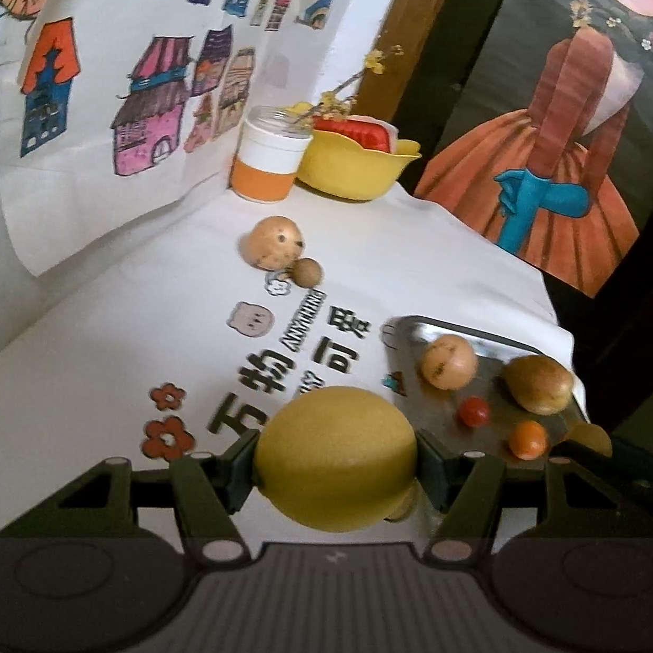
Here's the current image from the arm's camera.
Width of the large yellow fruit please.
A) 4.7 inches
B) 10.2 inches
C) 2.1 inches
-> C
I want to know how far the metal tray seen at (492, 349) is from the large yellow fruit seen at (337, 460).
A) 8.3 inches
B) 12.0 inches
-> B
